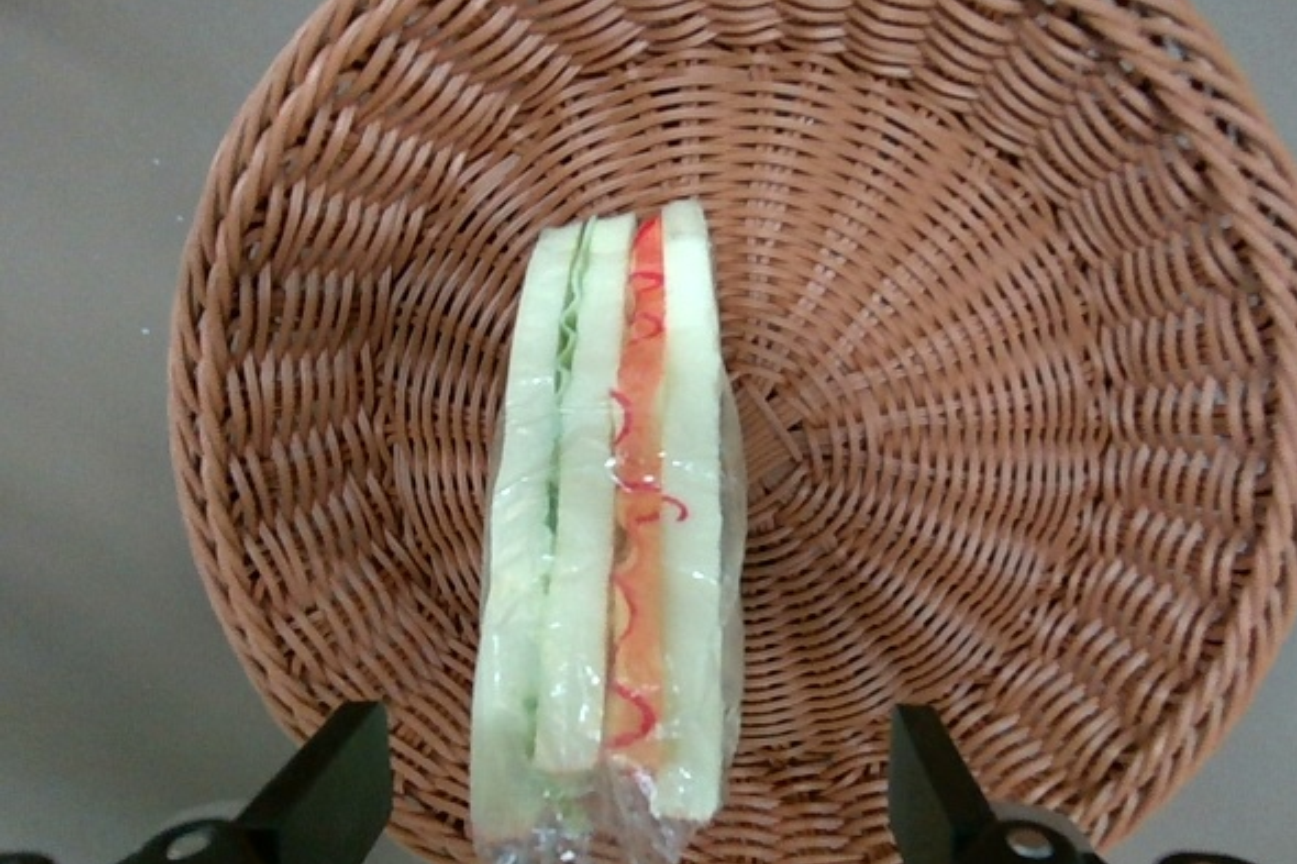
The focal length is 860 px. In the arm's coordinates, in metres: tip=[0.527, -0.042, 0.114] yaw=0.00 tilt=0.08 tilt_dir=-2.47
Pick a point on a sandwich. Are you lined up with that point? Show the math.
Sandwich: at (612, 568)
Spot straight below the gripper: (646, 717)
Gap right in the picture ≈ -0.008 m
Gap up in the picture ≈ 0.025 m
Picture right, in the arm's axes = (cos(yaw), sin(yaw)) = (cos(0.00), sin(0.00)) = (1.000, 0.000)
Picture up, in the arm's axes = (-sin(yaw), cos(yaw)) = (0.000, 1.000)
Move = gap right * picture right + gap up * picture up = -0.008 * (1.000, 0.000) + 0.025 * (0.000, 1.000) = (-0.008, 0.025) m
Goal = tip + move = (0.527, -0.042) + (-0.008, 0.025) = (0.519, -0.017) m
Distance to move = sqrt((-0.008)^2 + 0.025^2) = 0.026 m
Lined up (within 0.02 m)? 0.026 >= 0.02, so no
